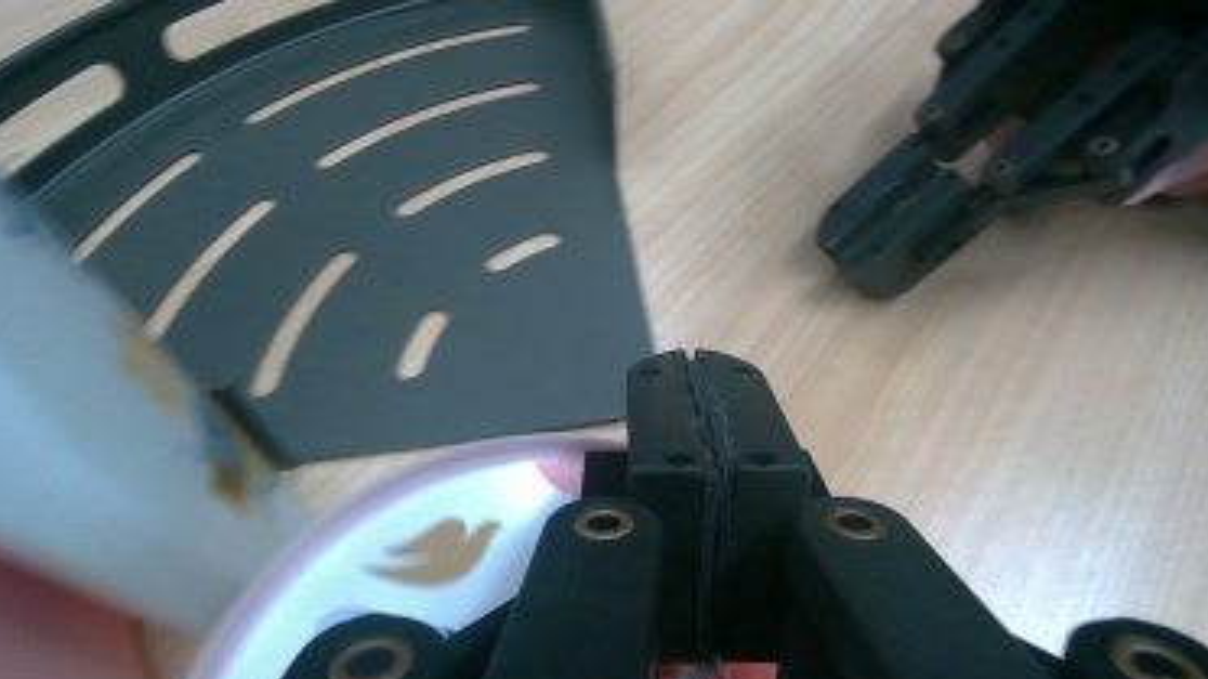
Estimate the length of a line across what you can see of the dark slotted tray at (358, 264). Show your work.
Actual span ≈ 17.2 cm
Opposite edges: (83, 250), (611, 179)
Span in the image = √((611 − 83)² + (250 − 179)²) = 533 px
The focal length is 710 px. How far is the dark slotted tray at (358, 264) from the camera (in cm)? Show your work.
Depth = focal length × actual span / span in the image = 710 × 17.2 / 533 = 22.9 cm
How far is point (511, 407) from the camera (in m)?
0.19
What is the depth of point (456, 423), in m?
0.19
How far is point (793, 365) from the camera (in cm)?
20.4
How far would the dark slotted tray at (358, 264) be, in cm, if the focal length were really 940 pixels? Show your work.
Depth = focal length × actual span / span in the image = 940 × 17.2 / 533 = 30.3 cm
